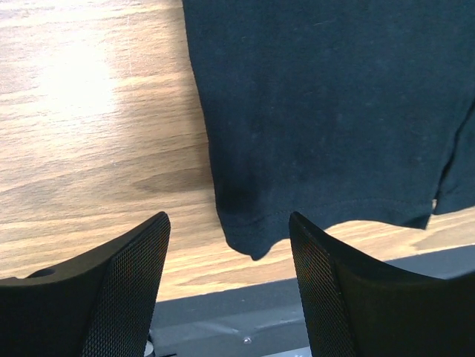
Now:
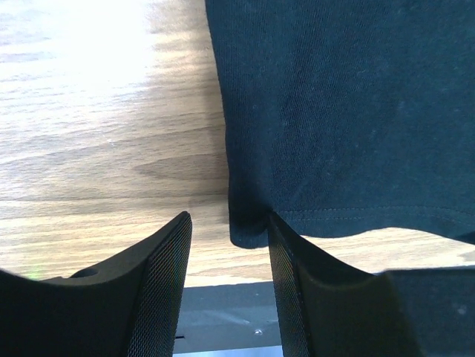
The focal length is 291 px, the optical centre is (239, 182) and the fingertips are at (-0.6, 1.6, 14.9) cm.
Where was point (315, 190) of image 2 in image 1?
[284, 191]
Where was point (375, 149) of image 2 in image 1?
[327, 153]
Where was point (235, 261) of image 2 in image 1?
[221, 267]
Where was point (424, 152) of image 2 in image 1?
[364, 153]
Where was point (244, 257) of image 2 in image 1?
[229, 262]
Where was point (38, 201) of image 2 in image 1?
[45, 220]
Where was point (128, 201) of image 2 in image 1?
[125, 215]
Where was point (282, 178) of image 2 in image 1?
[257, 183]
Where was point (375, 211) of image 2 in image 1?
[336, 206]
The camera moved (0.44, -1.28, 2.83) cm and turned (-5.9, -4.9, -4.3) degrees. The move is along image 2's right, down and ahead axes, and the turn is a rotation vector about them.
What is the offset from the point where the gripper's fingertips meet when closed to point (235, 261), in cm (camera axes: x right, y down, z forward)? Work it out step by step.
Match in image 1: (221, 267)
Lens distortion: small
With the camera's turn undone = (221, 267) rotated by (5.9, 4.9, 4.3) degrees = (241, 235)
Shift in y = 235 − 261 = -26 px
Pixels from centre = 235 − 182 = 53 px
Depth = (focal length × move down − pixels from centre × move ahead) / shift = (291 × (-1.28) − 53 × 2.83) / (-26) = (-372.48 − 149.99) / (-26) = -522.47 / (-26) = 20.1 cm
Right of the camera = (x − centre x) × depth / focal length = (235 − 239) × 20.1 / 291 = -0.3 cm
Down from the camera = (y − centre y) × depth / focal length = (261 − 182) × 20.1 / 291 = 5.5 cm
Offset = (right, down, depth) − fingertips = (-0.3, 5.5, 20.1) − (-0.6, 1.6, 14.9) = (0.3, 3.9, 5.2) cm
Would the fingertips close on that exact spot? no
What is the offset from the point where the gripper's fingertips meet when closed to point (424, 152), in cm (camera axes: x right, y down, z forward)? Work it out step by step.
Match in image 1: (364, 153)
Lens distortion: small, but there's too little parallax to triangulate reliably
Depth by eye ≈ 13.2 cm
Right of the camera = (x − centre x) × depth / focal length = (424 − 239) × 13.2 / 291 = 8.4 cm
Down from the camera = (y − centre y) × depth / focal length = (152 − 182) × 13.2 / 291 = -1.4 cm
Offset = (right, down, depth) − fingertips = (8.4, -1.4, 13.2) − (-0.6, 1.6, 14.9) = (9.0, -3.0, -1.7) cm
Would the fingertips close on that exact spot? no
